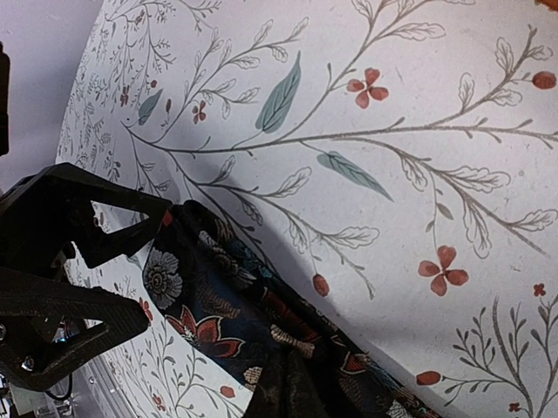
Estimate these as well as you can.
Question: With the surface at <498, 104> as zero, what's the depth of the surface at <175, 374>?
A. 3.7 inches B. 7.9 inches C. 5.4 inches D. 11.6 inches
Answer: A. 3.7 inches

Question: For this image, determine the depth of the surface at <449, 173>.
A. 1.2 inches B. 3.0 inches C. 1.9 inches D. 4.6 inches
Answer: B. 3.0 inches

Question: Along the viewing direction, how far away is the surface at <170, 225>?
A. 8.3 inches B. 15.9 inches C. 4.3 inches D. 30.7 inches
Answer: C. 4.3 inches

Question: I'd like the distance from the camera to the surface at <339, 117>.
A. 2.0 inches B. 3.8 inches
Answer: B. 3.8 inches

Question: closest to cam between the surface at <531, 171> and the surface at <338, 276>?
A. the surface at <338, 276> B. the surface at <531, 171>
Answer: B. the surface at <531, 171>

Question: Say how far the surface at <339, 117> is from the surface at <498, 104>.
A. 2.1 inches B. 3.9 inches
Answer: A. 2.1 inches

